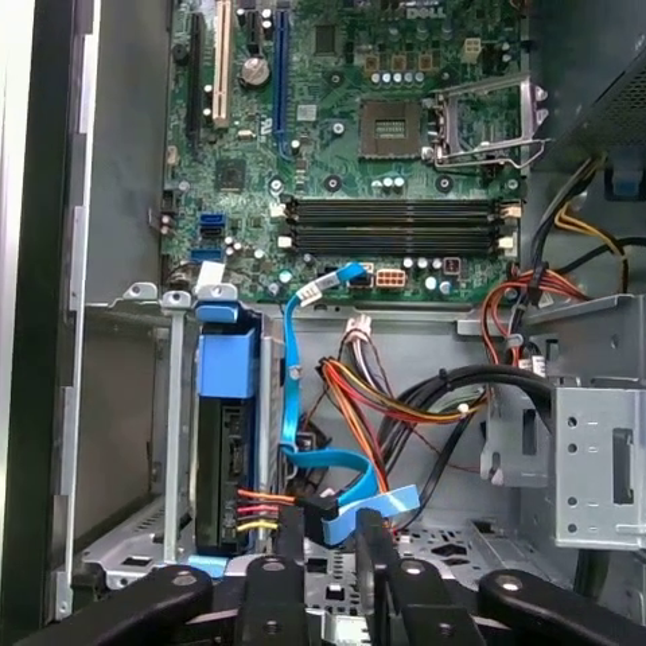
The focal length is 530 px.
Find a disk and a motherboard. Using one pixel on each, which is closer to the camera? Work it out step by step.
Disk: at (225, 431), depth ≈ 22.8 cm
Motherboard: at (366, 135), depth ≈ 36.8 cm
Comparison: 22.8 < 36.8
Answer: disk
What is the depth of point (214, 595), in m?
0.104
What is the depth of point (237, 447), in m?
0.228
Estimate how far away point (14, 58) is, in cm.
42.0
